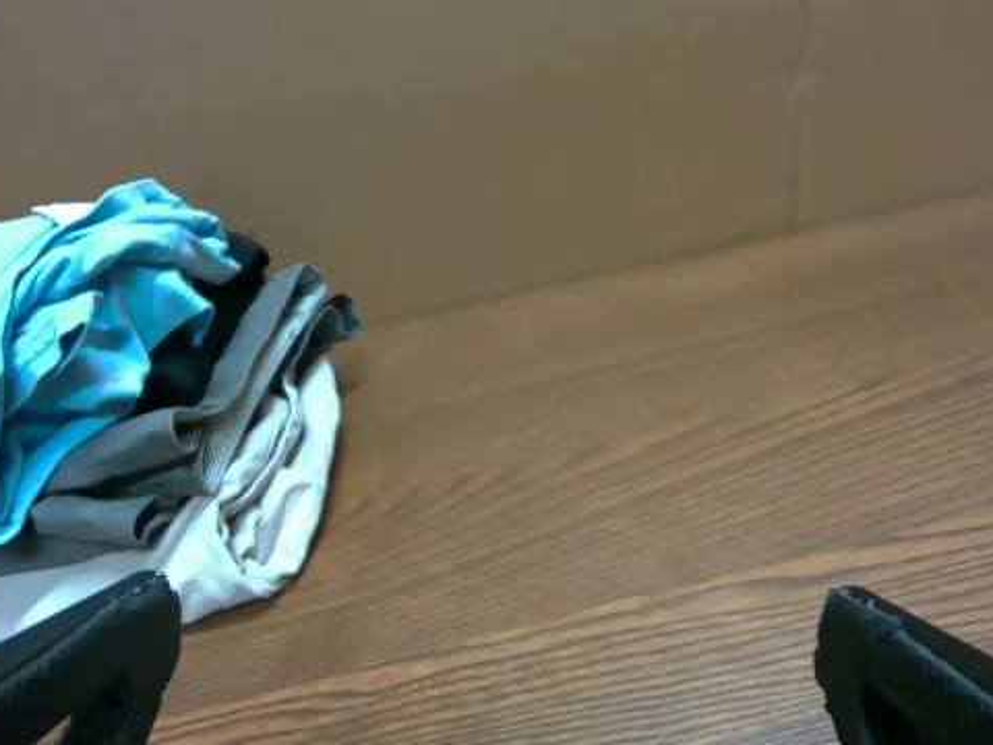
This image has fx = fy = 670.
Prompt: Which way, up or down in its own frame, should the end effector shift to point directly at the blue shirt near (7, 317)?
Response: Down

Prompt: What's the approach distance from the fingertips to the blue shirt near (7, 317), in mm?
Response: ~196 mm

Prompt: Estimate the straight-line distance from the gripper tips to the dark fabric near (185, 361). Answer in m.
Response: ~0.319 m

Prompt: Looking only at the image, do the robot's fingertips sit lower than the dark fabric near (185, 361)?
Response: Yes

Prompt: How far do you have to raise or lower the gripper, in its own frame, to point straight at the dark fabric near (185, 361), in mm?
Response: 80 mm down

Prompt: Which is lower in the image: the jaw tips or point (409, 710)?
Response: Point (409, 710)

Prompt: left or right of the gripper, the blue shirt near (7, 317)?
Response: Left

